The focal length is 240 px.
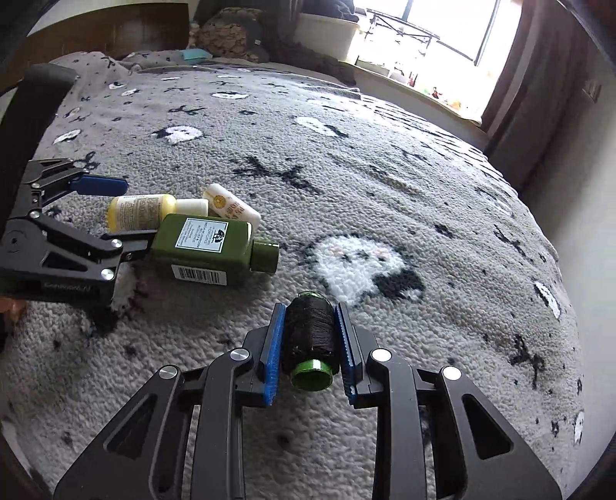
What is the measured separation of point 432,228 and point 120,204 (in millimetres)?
301

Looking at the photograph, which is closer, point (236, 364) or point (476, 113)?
point (236, 364)

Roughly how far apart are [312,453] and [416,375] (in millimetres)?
72

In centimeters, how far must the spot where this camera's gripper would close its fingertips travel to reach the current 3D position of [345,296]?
4.0

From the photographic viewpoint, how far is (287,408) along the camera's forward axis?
0.103 metres

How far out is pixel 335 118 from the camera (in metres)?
0.418

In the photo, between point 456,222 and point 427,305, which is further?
point 456,222

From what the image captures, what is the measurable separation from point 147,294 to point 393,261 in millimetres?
189

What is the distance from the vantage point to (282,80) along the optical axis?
671mm

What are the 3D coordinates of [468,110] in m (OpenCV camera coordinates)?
(1.209, -1.070, 1.224)

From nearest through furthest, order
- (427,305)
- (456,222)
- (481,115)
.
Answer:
(427,305), (456,222), (481,115)

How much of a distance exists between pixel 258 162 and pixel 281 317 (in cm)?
19.9

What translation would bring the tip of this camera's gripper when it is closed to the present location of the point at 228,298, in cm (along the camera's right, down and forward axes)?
(-5.0, -0.8, 1.0)

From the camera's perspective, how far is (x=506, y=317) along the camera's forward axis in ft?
0.582

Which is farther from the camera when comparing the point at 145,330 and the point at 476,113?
the point at 476,113

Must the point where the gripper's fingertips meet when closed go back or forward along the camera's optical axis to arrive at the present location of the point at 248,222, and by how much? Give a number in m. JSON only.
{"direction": "forward", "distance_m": 0.022}

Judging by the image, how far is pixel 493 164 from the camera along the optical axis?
1.021 metres

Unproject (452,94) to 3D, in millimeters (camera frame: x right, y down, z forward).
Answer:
(1245, -1361, 1411)

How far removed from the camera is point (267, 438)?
0.090 metres

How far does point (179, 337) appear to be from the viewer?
115 millimetres

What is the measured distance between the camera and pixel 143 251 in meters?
0.125

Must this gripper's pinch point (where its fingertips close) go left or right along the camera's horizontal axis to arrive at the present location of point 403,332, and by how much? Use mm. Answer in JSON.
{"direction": "right", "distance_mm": 65}

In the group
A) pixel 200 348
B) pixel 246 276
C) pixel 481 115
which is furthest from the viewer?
pixel 481 115

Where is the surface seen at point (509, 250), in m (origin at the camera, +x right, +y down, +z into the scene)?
(0.315, -0.004, 0.269)

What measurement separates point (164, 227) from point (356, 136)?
35.5 centimetres

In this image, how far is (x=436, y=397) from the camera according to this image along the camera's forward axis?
0.057 m

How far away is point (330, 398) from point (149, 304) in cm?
12.1
